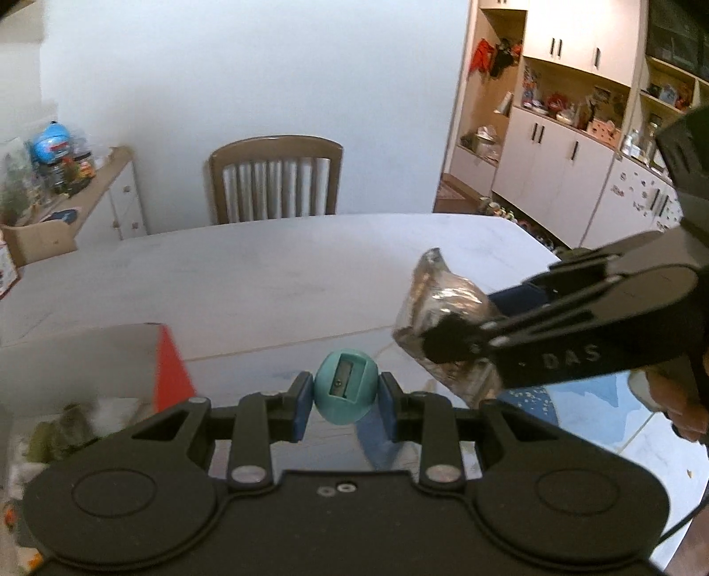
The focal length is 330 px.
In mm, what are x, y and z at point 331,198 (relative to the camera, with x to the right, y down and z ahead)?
(-64, -367, 1146)

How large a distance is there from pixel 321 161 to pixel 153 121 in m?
0.628

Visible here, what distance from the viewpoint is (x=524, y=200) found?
225.0cm

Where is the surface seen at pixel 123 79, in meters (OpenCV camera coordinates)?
(-0.746, -0.736, 0.710)

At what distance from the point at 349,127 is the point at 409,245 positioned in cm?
80.8

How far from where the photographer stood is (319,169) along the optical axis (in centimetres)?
110.2

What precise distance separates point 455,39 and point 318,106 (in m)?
0.661

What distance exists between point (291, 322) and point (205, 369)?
12.2 cm

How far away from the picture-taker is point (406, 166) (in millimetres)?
1329

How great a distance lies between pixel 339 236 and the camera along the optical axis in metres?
0.569

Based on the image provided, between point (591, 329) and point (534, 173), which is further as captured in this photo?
point (534, 173)

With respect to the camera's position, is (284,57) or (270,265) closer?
(270,265)

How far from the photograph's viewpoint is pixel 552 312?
107 mm

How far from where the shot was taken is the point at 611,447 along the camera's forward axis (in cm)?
28.0

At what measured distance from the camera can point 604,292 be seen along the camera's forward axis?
10.0 cm

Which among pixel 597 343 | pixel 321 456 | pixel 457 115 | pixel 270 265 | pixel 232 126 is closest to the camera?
pixel 597 343

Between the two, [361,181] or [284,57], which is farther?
[361,181]

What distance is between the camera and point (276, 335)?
0.389m

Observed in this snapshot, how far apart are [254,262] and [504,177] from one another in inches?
101.33

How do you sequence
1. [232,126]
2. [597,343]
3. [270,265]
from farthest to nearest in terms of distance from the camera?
1. [232,126]
2. [270,265]
3. [597,343]

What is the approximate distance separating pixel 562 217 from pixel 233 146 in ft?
7.031

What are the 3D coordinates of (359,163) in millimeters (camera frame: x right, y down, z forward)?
(41, -554, 1254)

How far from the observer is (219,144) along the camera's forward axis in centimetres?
101.4
